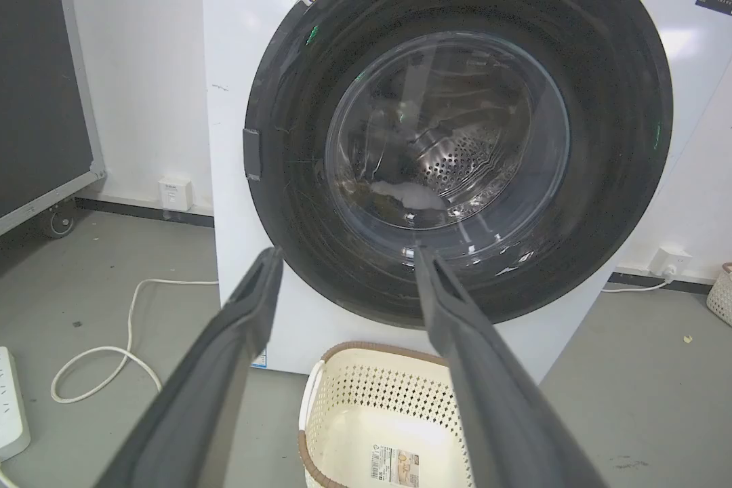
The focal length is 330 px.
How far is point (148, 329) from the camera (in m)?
0.747
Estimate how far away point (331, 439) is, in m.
0.581
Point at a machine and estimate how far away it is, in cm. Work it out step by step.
Pixel: (467, 127)
Edge pixels: (213, 191), (657, 191)
Apparent size = 657 − 213 = 444 px
True size ≈ 55.9 cm
Distance = focal length × true size / apparent size = 330 × 55.9 / 444 = 41.5 cm
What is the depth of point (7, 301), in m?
0.762
